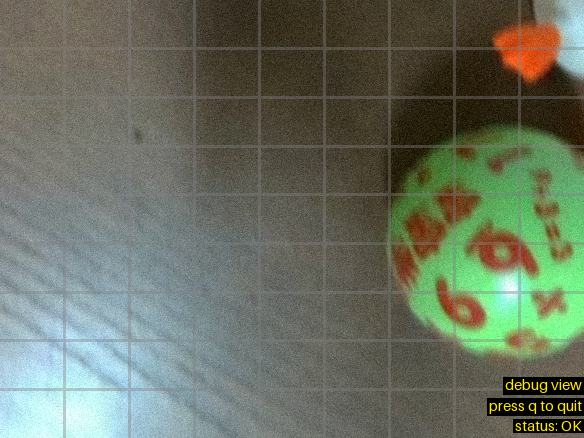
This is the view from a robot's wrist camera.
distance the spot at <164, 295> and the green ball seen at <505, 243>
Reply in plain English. About 11.4 cm.
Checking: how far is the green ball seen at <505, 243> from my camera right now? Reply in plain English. About 18.9 cm from the camera.
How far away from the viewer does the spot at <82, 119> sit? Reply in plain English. 23.9 cm from the camera.
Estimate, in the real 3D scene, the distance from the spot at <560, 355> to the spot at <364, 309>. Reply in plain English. Roughly 7.0 cm.
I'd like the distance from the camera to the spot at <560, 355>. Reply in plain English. 26.1 cm, roughly.
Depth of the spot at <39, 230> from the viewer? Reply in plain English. Depth: 24.1 cm.
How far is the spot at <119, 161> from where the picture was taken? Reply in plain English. The depth is 24.1 cm.
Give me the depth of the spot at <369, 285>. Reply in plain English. I'd estimate 25.2 cm.
